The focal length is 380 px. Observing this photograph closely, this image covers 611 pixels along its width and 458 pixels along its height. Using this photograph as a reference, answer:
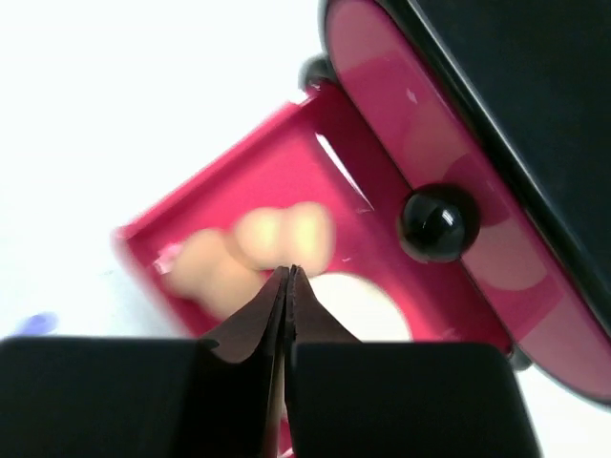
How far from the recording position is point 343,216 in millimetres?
225

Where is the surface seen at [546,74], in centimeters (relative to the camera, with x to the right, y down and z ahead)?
(8.0, -5.3, 12.3)

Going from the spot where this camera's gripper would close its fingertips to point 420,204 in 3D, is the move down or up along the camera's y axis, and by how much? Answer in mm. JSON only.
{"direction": "up", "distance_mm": 28}

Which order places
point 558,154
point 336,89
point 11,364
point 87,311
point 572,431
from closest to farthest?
1. point 11,364
2. point 558,154
3. point 336,89
4. point 87,311
5. point 572,431

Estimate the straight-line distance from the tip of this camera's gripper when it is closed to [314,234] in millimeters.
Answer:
46

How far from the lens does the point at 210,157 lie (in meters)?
0.290

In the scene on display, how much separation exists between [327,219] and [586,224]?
4.40 inches

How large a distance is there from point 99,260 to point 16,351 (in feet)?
0.882

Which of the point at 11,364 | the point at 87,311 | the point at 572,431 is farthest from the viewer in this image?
the point at 572,431

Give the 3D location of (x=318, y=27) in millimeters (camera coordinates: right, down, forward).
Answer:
(11, -175, 313)

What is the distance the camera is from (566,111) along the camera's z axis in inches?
4.83

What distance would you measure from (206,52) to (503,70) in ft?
0.811

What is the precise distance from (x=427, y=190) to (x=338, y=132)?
0.280ft

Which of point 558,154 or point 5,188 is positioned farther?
point 5,188

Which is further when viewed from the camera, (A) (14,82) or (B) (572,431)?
(B) (572,431)

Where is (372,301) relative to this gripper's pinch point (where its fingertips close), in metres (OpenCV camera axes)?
(0.044, 0.021, 0.061)

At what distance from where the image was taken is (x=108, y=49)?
290 mm

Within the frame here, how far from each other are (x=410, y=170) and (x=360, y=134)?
0.050m

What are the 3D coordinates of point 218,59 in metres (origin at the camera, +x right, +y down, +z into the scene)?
(-0.071, -0.141, 0.300)

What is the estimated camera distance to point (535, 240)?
130 millimetres

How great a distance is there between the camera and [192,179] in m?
0.203

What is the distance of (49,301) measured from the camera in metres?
0.264

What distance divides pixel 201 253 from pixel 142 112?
0.157 metres

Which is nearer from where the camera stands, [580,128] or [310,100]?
[580,128]

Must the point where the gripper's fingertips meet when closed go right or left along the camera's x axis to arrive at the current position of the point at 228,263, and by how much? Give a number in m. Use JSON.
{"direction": "left", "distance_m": 0.034}

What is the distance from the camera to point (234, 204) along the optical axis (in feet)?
0.724

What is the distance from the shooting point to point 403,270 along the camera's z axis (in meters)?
0.222
